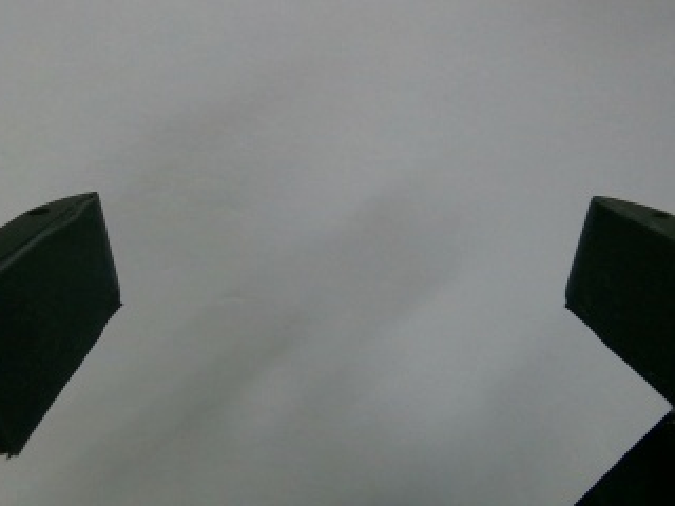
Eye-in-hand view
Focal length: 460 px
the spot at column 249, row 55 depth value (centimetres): 19.7
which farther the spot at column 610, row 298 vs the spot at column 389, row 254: spot at column 389, row 254
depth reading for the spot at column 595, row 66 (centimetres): 21.9
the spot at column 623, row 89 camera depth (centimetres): 21.7
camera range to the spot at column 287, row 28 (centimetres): 20.5
